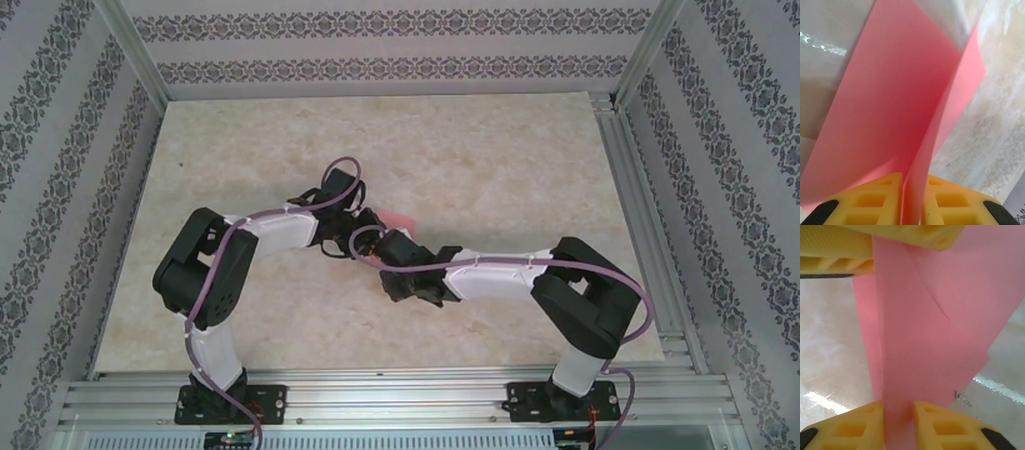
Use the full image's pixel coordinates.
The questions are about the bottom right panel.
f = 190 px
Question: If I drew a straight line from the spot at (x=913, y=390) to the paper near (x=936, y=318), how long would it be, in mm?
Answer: About 40 mm.

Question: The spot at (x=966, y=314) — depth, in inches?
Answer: Around 4.0 in.

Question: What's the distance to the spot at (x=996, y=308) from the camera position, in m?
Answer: Depth: 0.104 m.

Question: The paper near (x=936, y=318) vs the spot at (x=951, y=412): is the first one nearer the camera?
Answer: No

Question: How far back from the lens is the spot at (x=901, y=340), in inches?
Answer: That's 3.9 in.

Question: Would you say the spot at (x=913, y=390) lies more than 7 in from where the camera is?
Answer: No

